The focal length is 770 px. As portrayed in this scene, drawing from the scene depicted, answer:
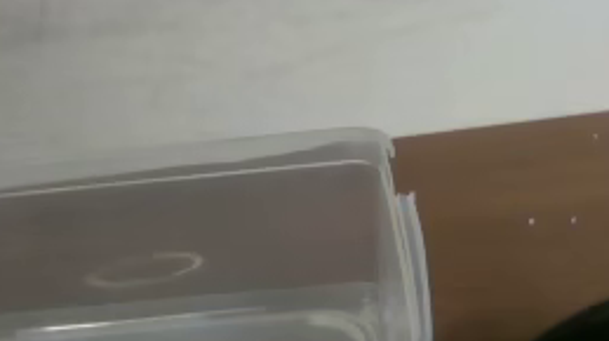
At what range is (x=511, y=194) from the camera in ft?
1.704

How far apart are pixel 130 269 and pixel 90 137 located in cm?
23.7

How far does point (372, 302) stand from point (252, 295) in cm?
6.5

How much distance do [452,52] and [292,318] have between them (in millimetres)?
295

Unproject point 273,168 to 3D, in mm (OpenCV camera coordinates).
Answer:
(-14, 0, 370)

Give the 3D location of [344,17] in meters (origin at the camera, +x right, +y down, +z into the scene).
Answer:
(0.032, -0.116, 0.598)

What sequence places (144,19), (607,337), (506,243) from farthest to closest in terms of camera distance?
(144,19)
(506,243)
(607,337)

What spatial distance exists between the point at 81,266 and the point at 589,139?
1.272 ft

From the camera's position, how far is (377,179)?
0.350 metres

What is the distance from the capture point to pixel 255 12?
0.592 metres

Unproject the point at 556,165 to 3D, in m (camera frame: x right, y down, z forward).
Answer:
(0.183, -0.003, 0.549)

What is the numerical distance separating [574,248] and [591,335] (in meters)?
0.107

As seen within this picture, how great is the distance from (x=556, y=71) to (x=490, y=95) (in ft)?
0.186

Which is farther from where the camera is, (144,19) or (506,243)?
(144,19)

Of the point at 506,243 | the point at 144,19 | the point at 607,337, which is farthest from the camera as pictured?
the point at 144,19

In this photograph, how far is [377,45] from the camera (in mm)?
609

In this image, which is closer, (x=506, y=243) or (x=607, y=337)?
(x=607, y=337)

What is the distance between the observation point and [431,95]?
0.629m

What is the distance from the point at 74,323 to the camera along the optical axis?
0.434 metres

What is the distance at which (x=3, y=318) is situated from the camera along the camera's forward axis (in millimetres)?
436

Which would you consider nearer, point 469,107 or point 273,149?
point 273,149

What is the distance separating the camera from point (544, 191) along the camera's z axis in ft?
1.698

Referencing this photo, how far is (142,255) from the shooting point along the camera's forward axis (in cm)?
40.8
